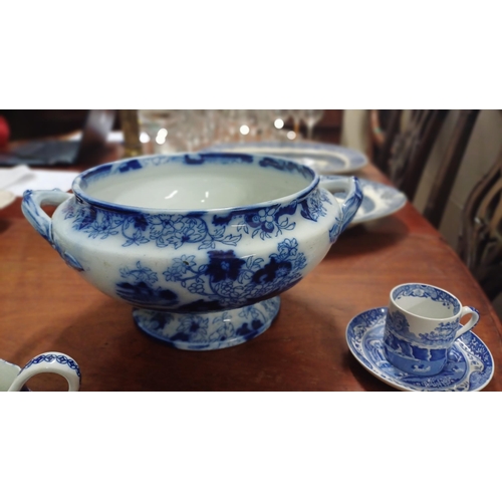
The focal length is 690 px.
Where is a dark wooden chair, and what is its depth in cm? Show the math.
Position in the image: (419, 151)
Edges: (424, 215), (430, 109)
Apparent size = sqrt((430 - 424)^2 + (215 - 109)^2) = 106 px
Physical size: about 23.3 cm
Depth = focal length * physical size / apparent size = 690 * 23.3 / 106 = 151.7 cm
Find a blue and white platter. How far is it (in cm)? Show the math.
Position in the image: (305, 154)
Edges: (205, 150), (365, 162)
Apparent size = sqrt((365 - 205)^2 + (162 - 150)^2) = 160 px
Physical size: about 32.5 cm
Depth = focal length * physical size / apparent size = 690 * 32.5 / 160 = 140.2 cm
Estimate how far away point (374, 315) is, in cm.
74.1
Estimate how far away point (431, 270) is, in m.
0.853
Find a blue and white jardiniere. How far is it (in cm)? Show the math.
Position in the image: (197, 237)
Edges: (46, 237), (344, 228)
Apparent size = sqrt((344 - 46)^2 + (237 - 228)^2) = 298 px
Physical size: about 27.4 cm
Depth = focal length * physical size / apparent size = 690 * 27.4 / 298 = 63.4 cm
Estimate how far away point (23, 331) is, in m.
0.728
